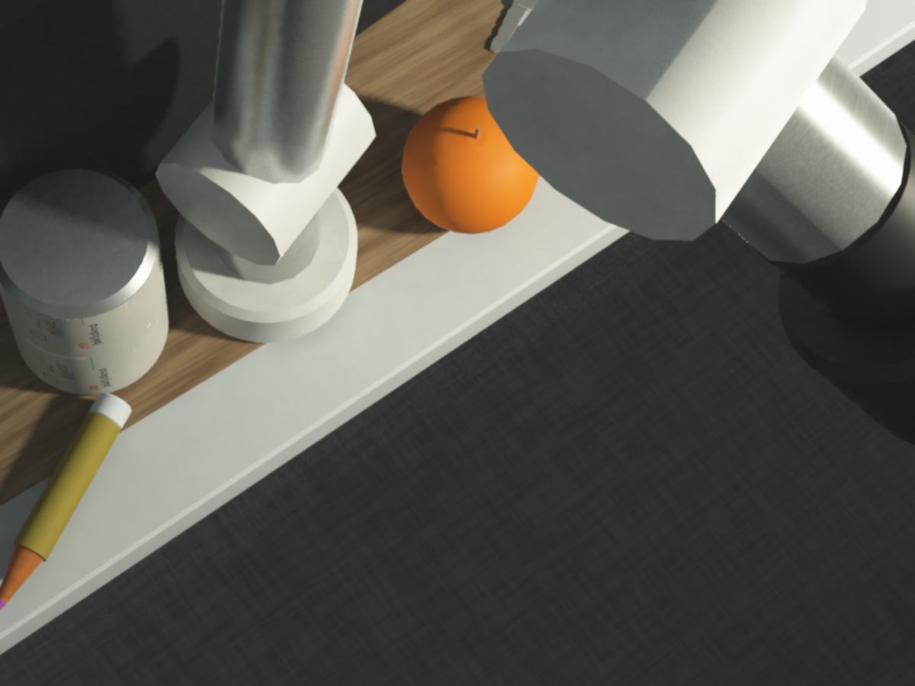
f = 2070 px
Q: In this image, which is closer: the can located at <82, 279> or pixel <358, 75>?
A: can located at <82, 279>
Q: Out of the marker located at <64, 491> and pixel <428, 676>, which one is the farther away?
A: pixel <428, 676>
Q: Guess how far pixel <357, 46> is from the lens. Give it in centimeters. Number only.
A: 108.0
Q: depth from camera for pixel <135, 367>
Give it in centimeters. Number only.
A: 98.2
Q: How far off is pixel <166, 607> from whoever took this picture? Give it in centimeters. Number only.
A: 175.6
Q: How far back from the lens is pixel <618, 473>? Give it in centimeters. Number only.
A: 183.3
